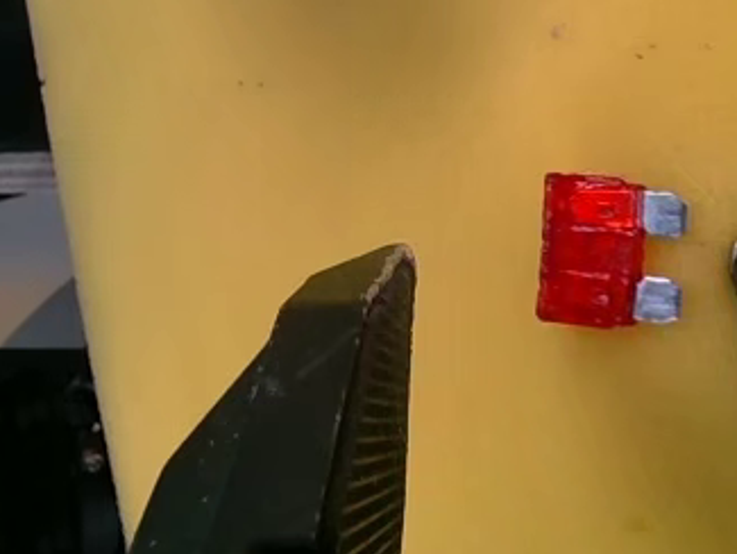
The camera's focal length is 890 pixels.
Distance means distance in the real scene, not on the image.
Any idea how far the spot at pixel [164, 536] is from the spot at pixel [627, 473]?
62 mm.
The spot at pixel [375, 273] and the spot at pixel [436, 14]: distance?
59 mm.
depth from camera for the spot at pixel [343, 482]
67 mm.
What's the length of the vector from the spot at pixel [524, 10] to the spot at pixel [343, 482]?
76 mm.
camera to the spot at pixel [627, 473] distance pls
106 mm.
